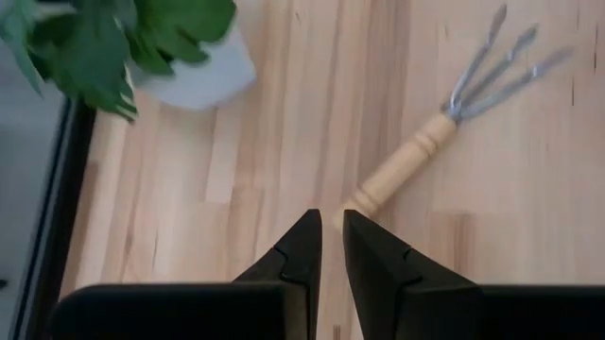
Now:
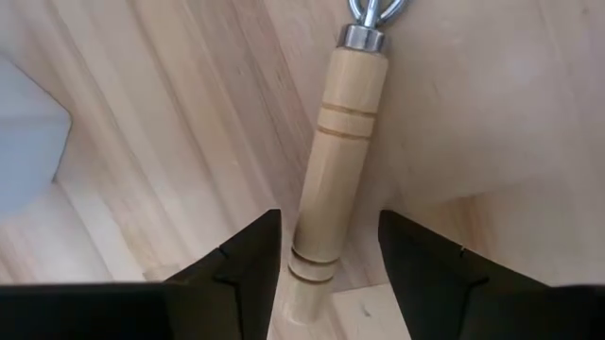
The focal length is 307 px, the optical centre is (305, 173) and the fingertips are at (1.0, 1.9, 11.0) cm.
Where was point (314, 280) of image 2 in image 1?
[363, 205]
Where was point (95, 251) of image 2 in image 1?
[206, 163]
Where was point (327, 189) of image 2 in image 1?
[397, 168]
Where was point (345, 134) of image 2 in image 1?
[422, 147]
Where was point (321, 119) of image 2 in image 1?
[417, 135]
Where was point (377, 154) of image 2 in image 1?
[427, 169]
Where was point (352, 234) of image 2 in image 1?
[393, 201]
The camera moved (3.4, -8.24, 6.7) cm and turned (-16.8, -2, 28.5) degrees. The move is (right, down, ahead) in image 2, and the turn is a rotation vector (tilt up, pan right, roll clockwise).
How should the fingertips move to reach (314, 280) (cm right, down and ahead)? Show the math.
In image 1: (363, 205)
Lens distortion: small
With the camera's turn undone = (363, 205) rotated by (16.8, 2, -28.5) degrees = (361, 82)
Parallax in y = 82 - 280 = -198 px
Pixels from centre = 82 - 173 = -91 px
Depth = (focal length × move down - pixels from centre × move ahead) / parallax = (307 × (-8.24) - (-91) × 6.7) / (-198) = (-2529.68 - (-609.7)) / (-198) = -1919.98 / (-198) = 9.7 cm
Right of the camera = (x - centre x) × depth / focal length = (314 - 305) × 9.7 / 307 = 0.3 cm
Down from the camera = (y - centre y) × depth / focal length = (280 - 173) × 9.7 / 307 = 3.4 cm
From the fingertips = (right, down, depth) - fingertips = (0.3, 3.4, 9.7) - (1.0, 1.9, 11.0) = (-0.7, 1.5, -1.3) cm
Is that point where the fingertips would close? yes
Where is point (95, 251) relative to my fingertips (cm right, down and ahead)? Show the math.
In image 1: (206, 163)
Lens distortion: small
With the camera's turn undone = (206, 163) rotated by (16.8, 2, -28.5) degrees = (200, 122)
Parallax in y = 122 - 251 = -129 px
Pixels from centre = 122 - 173 = -51 px
Depth = (focal length × move down - pixels from centre × move ahead) / parallax = (307 × (-8.24) - (-51) × 6.7) / (-129) = (-2529.68 - (-341.7)) / (-129) = -2187.98 / (-129) = 17.0 cm
Right of the camera ≈ -11.8 cm
Down from the camera ≈ 4.4 cm
From the fingertips = (right, down, depth) - fingertips = (-11.8, 4.4, 17.0) - (1.0, 1.9, 11.0) = (-12.8, 2.5, 6.0) cm
Is that point where the fingertips would close? no
